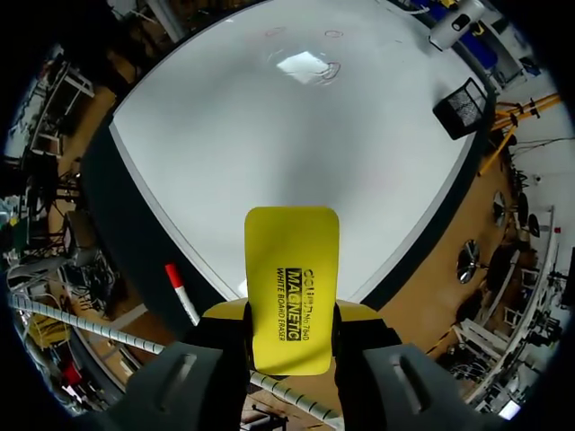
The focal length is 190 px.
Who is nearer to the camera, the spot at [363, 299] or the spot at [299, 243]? The spot at [299, 243]
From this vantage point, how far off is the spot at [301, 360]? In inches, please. About 3.3 inches
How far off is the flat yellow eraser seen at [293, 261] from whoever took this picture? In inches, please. About 3.4 inches
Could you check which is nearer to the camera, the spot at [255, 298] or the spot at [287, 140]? The spot at [255, 298]
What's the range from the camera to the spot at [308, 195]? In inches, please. About 9.2 inches
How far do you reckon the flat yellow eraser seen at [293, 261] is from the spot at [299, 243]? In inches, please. About 0.3 inches
